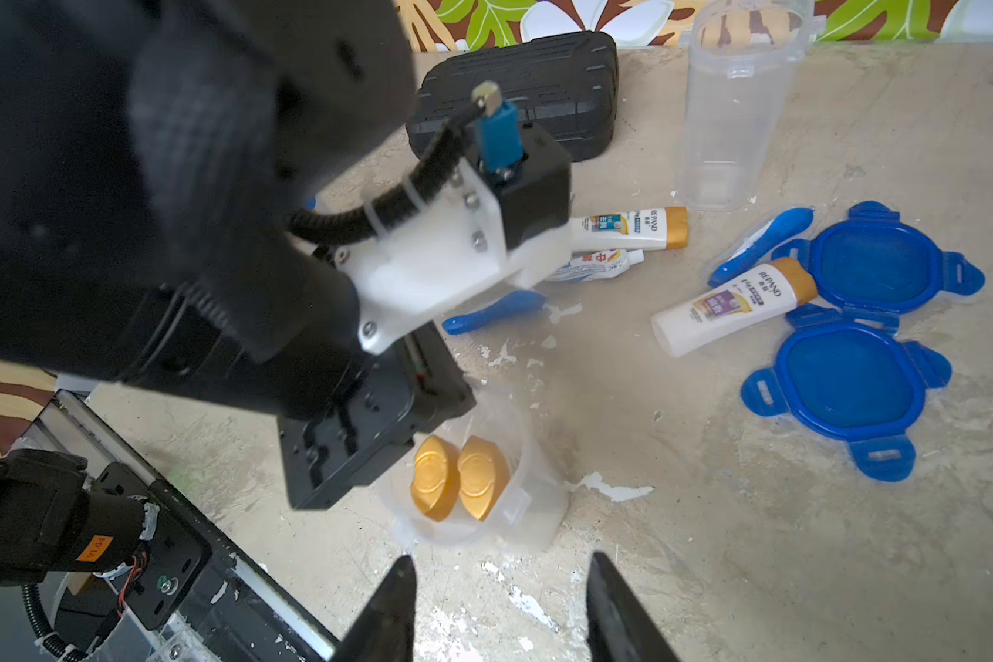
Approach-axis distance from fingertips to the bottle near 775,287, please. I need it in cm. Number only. 23.7
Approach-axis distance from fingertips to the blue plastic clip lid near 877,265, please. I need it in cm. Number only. 24.8
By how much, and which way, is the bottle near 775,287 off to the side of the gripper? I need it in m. 0.216 right
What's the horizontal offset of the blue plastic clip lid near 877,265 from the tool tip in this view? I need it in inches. 11.7 right
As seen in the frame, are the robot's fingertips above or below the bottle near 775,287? below
